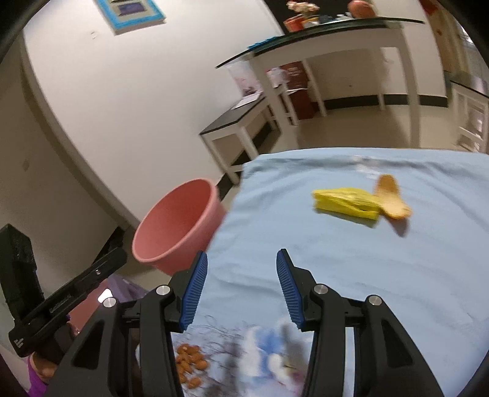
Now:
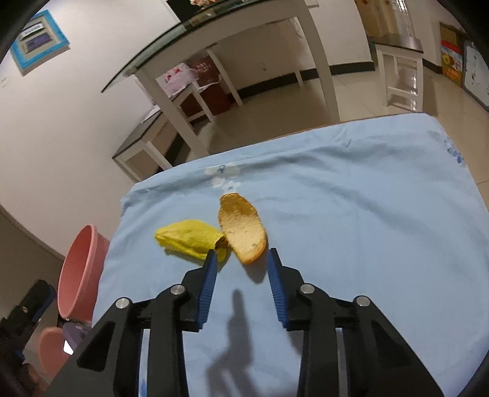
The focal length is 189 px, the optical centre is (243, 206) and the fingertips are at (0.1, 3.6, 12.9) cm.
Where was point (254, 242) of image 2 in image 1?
[404, 209]
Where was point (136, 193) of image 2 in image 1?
[271, 161]
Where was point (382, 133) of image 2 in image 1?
[464, 162]
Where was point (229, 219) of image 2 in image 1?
[382, 193]
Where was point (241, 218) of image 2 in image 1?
[389, 194]
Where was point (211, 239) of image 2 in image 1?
[375, 202]
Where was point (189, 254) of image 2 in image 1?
[350, 211]
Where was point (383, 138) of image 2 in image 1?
[464, 165]
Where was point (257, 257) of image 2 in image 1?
[405, 218]
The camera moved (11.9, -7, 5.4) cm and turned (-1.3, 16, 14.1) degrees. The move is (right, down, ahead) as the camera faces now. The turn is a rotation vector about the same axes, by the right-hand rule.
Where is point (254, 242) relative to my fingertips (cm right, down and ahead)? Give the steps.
Same point in image 1: (404, 209)
Lens distortion: too large to triangulate
Depth ≈ 14.9 cm
Right of the camera = (x - centre x) · depth / focal length = (254 - 243) · 14.9 / 189 = 0.9 cm
Down from the camera = (y - centre y) · depth / focal length = (242 - 206) · 14.9 / 189 = 2.8 cm
Offset = (right, down, depth) - fingertips = (0.9, 2.8, 14.9) - (0.1, 3.6, 12.9) = (0.8, -0.8, 2.0) cm
Would closing now pinch that exact spot? no
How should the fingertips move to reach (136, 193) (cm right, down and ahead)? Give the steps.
Same point in image 1: (271, 161)
Lens distortion: too large to triangulate
Depth ≈ 29.4 cm
Right of the camera ≈ -18.9 cm
Down from the camera ≈ -2.3 cm
Offset = (right, down, depth) - fingertips = (-18.9, -2.3, 29.4) - (0.1, 3.6, 12.9) = (-19.0, -5.9, 16.5) cm
Would closing now pinch that exact spot? no
